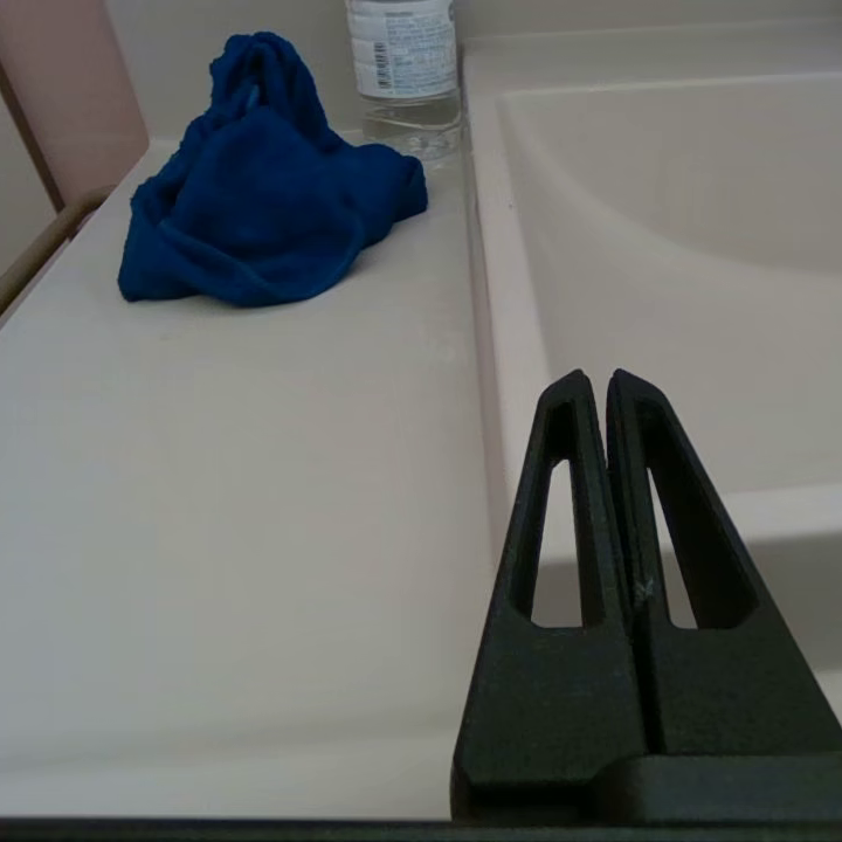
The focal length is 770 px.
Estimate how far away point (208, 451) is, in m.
0.276
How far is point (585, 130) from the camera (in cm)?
43.3
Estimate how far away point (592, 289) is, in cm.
41.8
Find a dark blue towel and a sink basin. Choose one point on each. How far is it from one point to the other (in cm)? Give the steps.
Dark blue towel: pixel (263, 208), depth: about 35.1 cm
Sink basin: pixel (751, 247), depth: about 46.8 cm
Difference in the image plane: about 25.8 cm
Depth difference = 46.8 - 35.1 = 11.7 cm
Distance = sqrt(difference in the image plane^2 + depth difference^2) = sqrt(25.8^2 + 11.7^2) = 28.3 cm
